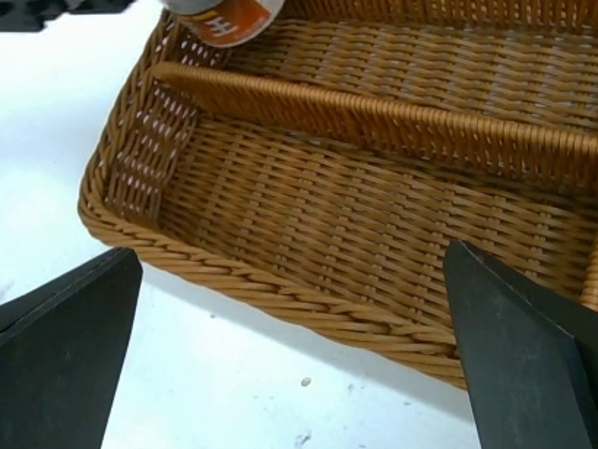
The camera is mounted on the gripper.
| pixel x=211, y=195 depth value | 353 millimetres |
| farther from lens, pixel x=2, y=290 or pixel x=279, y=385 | Pixel x=2, y=290 |
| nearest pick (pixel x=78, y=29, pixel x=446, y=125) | Pixel x=446, y=125 |
